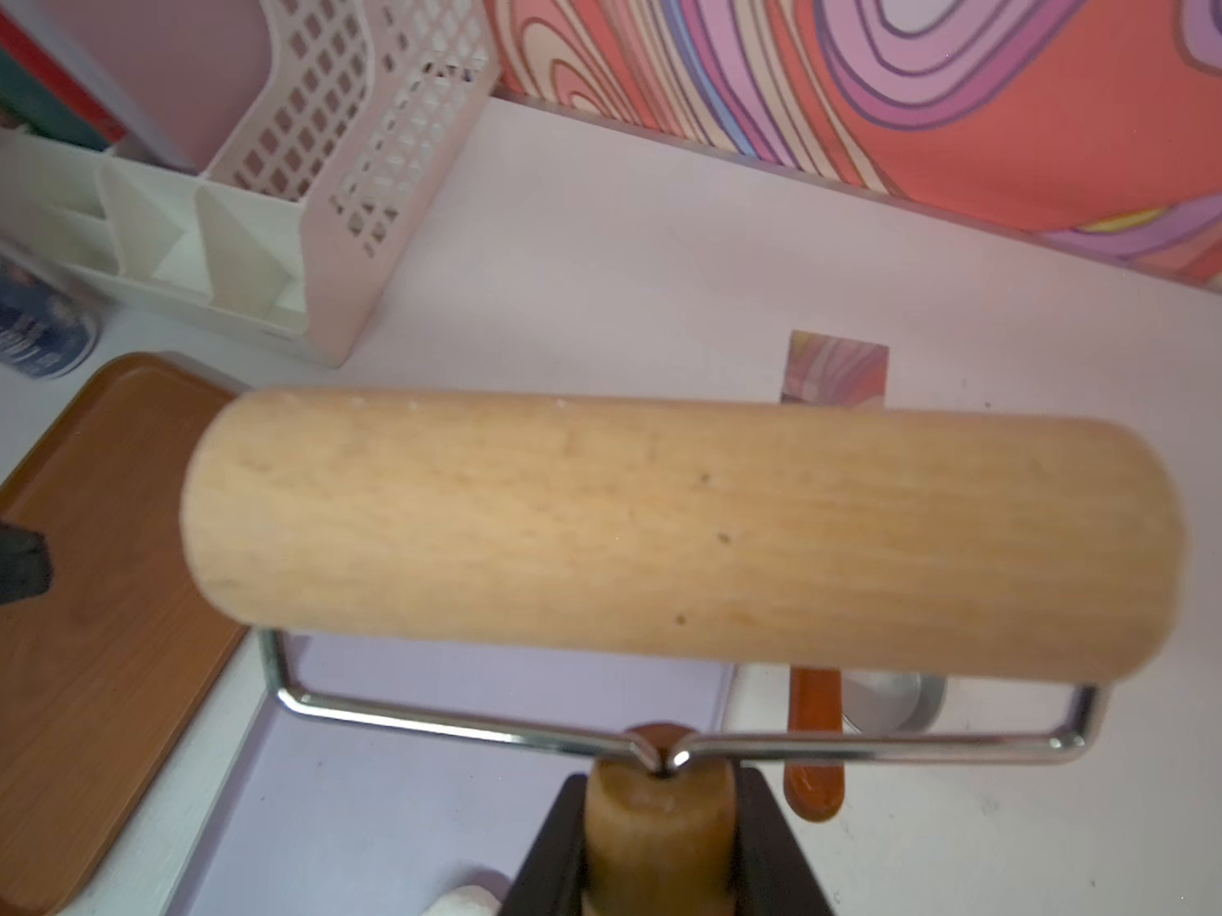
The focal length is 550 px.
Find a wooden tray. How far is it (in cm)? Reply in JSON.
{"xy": [59, 684], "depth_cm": 34.5}
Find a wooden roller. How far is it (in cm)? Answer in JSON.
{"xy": [973, 545], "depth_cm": 6.6}
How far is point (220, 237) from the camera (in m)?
0.39
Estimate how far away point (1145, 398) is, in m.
0.40
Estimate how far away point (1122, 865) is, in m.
0.30
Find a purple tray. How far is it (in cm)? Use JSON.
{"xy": [359, 820], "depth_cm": 31.7}
